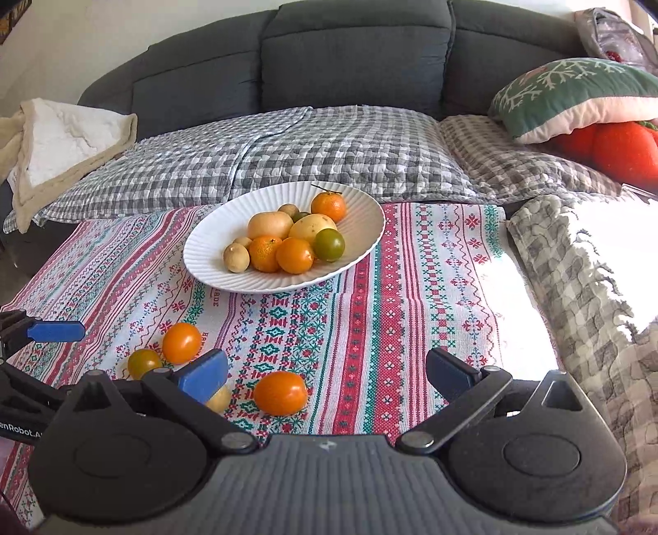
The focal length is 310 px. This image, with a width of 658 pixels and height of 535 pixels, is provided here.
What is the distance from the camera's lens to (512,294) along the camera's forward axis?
0.802ft

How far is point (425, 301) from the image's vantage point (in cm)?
24.7

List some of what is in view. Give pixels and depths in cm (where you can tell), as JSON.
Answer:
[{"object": "white ribbed plate", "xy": [206, 255], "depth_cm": 30.3}, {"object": "orange fruit", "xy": [181, 343], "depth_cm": 22.8}, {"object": "checked throw", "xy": [576, 255], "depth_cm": 21.5}, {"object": "grey sofa", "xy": [354, 54], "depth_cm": 68.7}, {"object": "cream blanket", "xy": [62, 144]}]

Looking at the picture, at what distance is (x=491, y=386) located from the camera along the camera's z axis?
2.93 inches

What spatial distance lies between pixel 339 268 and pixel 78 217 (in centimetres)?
68.8

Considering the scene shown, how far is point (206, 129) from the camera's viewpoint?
76.0cm

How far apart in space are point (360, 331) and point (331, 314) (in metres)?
0.028

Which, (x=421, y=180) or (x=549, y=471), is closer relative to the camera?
(x=549, y=471)

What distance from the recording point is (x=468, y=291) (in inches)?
10.15

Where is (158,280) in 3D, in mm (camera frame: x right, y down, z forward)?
(-192, 2, 314)

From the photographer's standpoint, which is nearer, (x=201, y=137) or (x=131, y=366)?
(x=131, y=366)

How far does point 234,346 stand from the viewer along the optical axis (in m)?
0.247

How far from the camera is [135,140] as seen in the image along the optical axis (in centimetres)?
93.2

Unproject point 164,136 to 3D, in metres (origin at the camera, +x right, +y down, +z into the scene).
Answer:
(-0.568, -0.503, 0.881)

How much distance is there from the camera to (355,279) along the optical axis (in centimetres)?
28.9

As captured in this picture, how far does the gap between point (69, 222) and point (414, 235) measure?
2.584 feet

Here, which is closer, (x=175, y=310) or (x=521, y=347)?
(x=521, y=347)

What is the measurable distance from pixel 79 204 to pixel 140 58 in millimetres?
860
